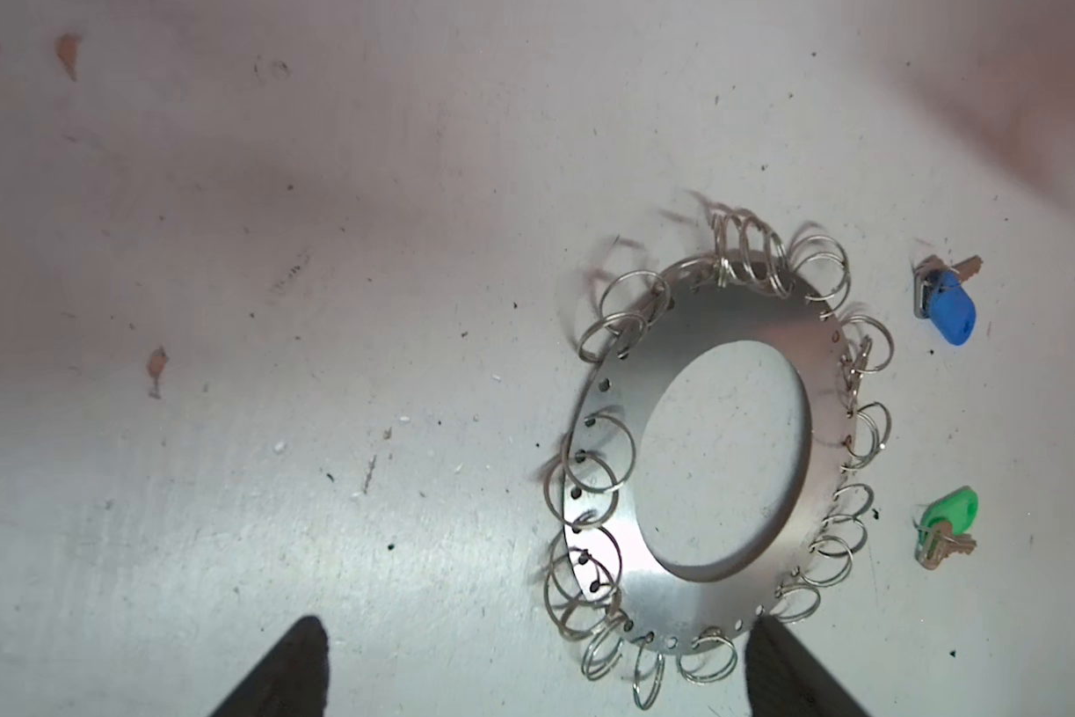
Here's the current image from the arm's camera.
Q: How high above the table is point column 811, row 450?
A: approximately 0.0cm
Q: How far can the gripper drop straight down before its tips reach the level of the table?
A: approximately 8.1cm
